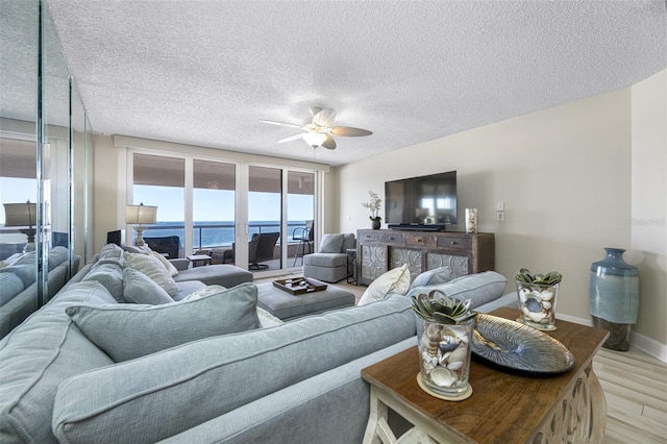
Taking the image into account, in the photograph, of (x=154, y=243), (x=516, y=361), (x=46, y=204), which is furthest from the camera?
(x=154, y=243)

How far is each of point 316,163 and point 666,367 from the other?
5.23 m

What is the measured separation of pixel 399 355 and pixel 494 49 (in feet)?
7.10

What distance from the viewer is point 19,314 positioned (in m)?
1.08

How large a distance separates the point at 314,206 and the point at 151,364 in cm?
540

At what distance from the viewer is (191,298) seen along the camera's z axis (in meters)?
1.02

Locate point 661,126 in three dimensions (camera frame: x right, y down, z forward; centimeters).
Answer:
(265, -77, 217)

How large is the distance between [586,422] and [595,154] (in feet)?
8.60

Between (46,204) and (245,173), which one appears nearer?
(46,204)

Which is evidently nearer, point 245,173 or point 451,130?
point 451,130

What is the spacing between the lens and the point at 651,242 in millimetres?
2250

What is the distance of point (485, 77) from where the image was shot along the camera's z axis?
2.29 meters

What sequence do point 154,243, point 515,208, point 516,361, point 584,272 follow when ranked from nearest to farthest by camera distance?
point 516,361 → point 584,272 → point 515,208 → point 154,243

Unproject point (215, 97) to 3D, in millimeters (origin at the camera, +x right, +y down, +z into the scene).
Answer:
(-1177, -1239, 2678)

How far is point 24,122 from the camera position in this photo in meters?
1.17

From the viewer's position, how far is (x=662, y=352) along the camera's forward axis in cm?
213

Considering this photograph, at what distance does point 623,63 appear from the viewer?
2.06 m

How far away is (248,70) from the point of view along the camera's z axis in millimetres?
2191

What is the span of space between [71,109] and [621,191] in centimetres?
484

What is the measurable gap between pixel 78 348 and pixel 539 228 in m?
3.81

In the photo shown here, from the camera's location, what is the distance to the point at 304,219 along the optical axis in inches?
232

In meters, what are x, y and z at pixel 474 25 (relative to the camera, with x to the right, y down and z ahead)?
(0.88, -1.23, 1.68)
